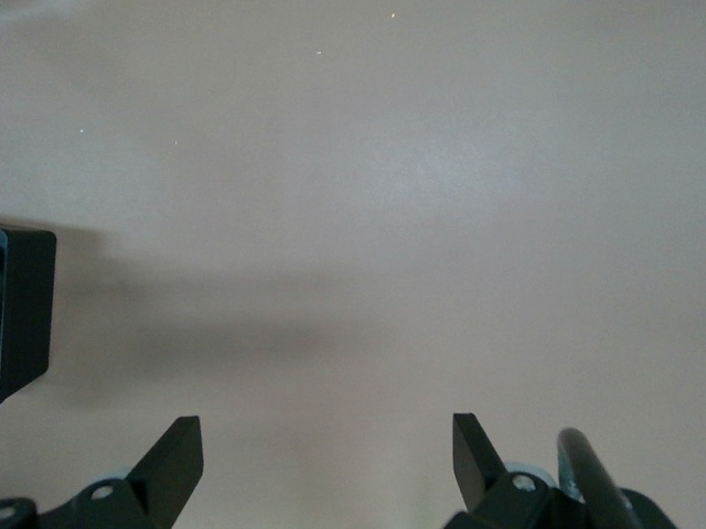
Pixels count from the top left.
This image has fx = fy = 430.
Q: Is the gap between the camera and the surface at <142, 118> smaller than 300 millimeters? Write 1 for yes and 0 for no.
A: 0
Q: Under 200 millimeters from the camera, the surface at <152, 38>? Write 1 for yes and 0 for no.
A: 0
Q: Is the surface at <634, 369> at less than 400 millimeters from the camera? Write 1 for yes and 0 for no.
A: 0
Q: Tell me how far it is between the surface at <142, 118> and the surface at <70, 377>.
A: 420 millimeters
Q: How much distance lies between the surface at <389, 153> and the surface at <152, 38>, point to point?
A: 375 millimeters
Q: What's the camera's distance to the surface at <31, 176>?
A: 630 millimeters
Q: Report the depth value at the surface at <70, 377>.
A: 669 millimeters
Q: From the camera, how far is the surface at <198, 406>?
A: 670 millimeters
